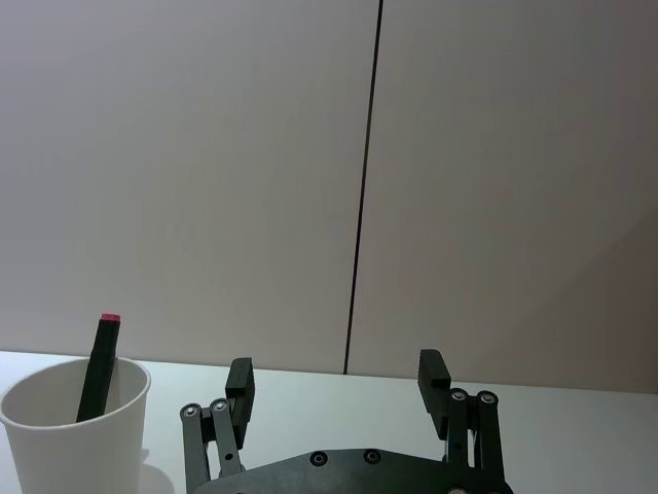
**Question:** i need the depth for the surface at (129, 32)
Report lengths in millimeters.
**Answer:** around 435mm

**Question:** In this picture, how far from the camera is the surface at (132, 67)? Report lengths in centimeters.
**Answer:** around 44cm

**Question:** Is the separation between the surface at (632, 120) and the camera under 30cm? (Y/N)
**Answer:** N

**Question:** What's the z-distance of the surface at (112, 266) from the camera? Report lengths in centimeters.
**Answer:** around 50cm

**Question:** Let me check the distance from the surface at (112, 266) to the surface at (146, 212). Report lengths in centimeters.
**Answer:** around 8cm

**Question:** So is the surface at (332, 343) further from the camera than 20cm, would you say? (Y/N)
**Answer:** Y

